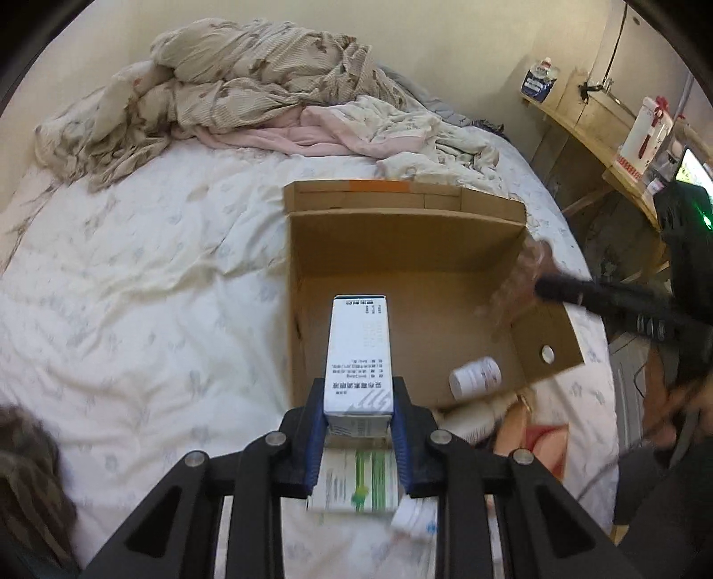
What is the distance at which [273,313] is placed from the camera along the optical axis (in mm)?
299

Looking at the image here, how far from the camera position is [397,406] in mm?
99

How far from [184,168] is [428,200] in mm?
535

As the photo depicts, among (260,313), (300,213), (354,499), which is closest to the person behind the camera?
(354,499)

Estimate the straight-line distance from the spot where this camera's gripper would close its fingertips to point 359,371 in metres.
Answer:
0.023

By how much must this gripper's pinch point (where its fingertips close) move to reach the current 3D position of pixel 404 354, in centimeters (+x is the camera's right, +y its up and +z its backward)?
(5.1, -1.1, -16.8)

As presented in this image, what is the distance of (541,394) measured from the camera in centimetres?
28.9

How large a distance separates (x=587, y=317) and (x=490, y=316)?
23.1 cm

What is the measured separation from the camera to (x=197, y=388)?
9.93 inches

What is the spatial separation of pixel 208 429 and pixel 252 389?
0.214 feet

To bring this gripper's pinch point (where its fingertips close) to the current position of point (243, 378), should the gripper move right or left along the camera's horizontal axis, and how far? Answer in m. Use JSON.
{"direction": "left", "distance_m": 0.118}

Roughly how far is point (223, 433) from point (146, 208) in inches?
18.15

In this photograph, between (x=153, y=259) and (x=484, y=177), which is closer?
(x=153, y=259)

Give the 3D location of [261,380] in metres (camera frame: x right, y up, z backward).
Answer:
(-0.098, -0.068, -0.261)

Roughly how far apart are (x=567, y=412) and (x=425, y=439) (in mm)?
340

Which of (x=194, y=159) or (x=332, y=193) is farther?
(x=194, y=159)

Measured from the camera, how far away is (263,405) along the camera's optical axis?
0.820 ft

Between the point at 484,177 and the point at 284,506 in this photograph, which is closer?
the point at 284,506

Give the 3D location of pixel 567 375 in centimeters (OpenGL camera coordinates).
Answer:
(29.8, -8.9, -30.3)

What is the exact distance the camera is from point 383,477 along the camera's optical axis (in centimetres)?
20.9

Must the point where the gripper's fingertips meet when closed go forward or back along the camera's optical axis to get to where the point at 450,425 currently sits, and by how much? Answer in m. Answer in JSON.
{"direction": "forward", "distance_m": 0.084}

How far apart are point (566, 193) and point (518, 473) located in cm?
135.3

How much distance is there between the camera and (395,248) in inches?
12.06

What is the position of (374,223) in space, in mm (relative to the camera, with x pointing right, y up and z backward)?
(16, 91, -269)

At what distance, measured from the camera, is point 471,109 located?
0.757 m

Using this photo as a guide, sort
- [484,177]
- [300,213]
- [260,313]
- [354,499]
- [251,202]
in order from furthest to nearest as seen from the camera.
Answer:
[484,177]
[251,202]
[260,313]
[300,213]
[354,499]

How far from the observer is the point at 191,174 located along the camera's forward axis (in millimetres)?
446
